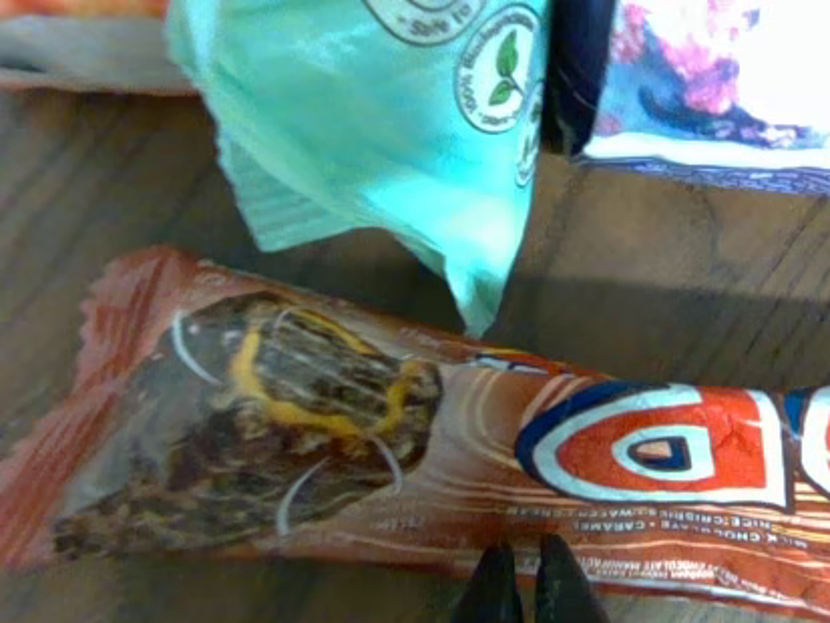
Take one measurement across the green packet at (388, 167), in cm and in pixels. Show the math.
Actual size ≈ 3.8 cm
Endpoints: (224, 167), (533, 167)
Apparent size = 533 - 224 = 309 px
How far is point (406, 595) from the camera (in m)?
0.103
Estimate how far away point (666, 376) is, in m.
0.110
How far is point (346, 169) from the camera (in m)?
0.075
